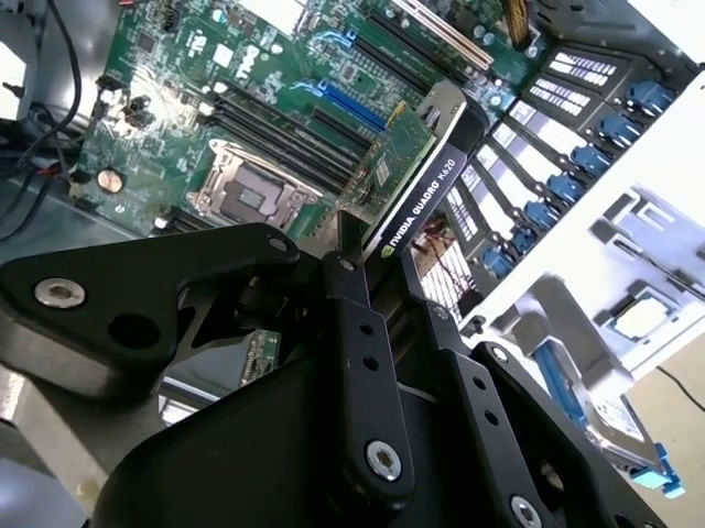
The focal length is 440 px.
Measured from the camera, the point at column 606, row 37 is 24.8 cm away.
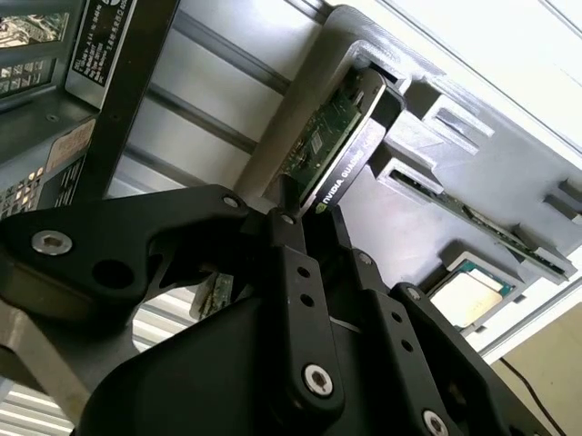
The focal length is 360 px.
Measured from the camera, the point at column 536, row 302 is 27.2 cm away.
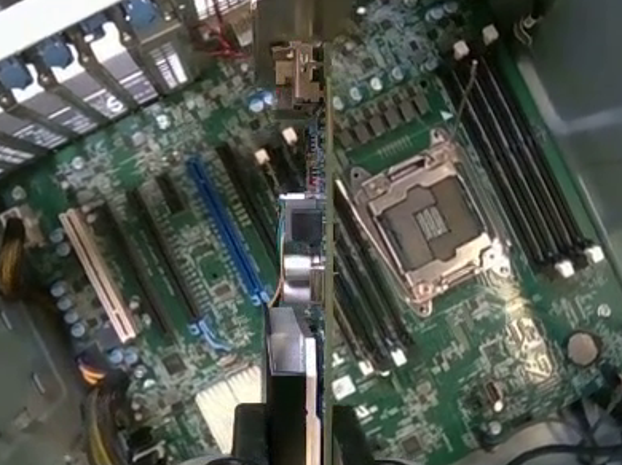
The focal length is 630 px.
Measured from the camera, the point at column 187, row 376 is 38.5 cm away.
